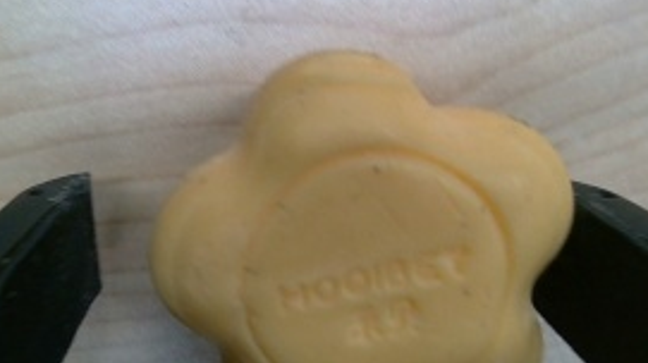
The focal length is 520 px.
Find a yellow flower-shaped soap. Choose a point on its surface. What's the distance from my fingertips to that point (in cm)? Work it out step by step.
Where the fingertips would meet: at (302, 202), depth ~ 11.2 cm
Yellow flower-shaped soap: at (359, 237), depth ~ 6.6 cm
Forward = object depth - fingertip depth = 6.6 - 11.2 = -4.6 cm
Right of the fingertips ~ 0.3 cm
Down from the fingertips ~ 0.4 cm
Total distance = sqrt(forward**2 + right**2 + down**2) = sqrt((-4.6)**2 + 0.3**2 + 0.4**2) = 4.6 cm
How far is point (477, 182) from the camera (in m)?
0.065
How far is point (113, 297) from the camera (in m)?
0.110
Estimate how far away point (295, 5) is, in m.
0.100
